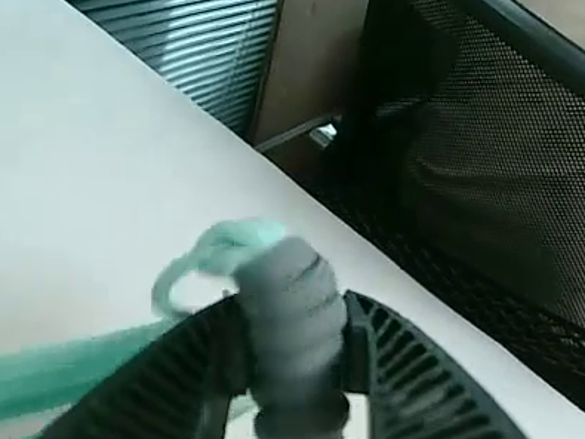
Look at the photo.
Say which is nearer to the lens: pixel 42,190 or pixel 120,92.
Answer:
pixel 42,190
What distance is there between pixel 310,80 and pixel 42,190? I need it in centimetres. Number only.
Answer:
88.5
Need to know the nearer one: pixel 138,190 or pixel 253,154.
Answer:
pixel 138,190
If I'm looking through this camera, how far away is pixel 308,116? I need it in centimetres. Number only.
Answer:
139.9
Q: distance between pixel 138,190 and pixel 253,154? I need it in centimetres. Number only.
Answer:
13.4
How far into the scene is pixel 581,387, counting from the camera? I need it in centimetres. Number only.
Answer:
69.0
